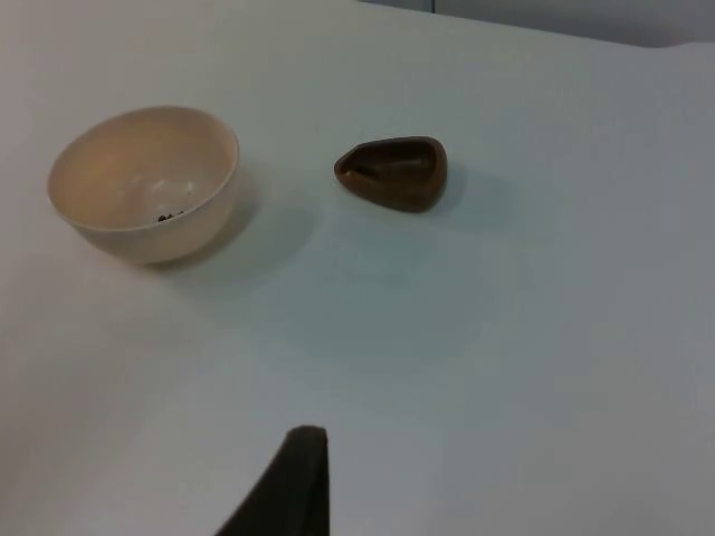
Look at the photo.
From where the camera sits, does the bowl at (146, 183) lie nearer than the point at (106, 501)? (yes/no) No
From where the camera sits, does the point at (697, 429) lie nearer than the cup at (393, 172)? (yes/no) Yes
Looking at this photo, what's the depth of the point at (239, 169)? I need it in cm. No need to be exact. That's 62 cm.
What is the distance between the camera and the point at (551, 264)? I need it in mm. Close to 512 mm.
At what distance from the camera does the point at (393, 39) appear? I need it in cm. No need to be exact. 74 cm from the camera.
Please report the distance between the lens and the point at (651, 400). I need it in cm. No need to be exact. The point at (651, 400) sits about 43 cm away.
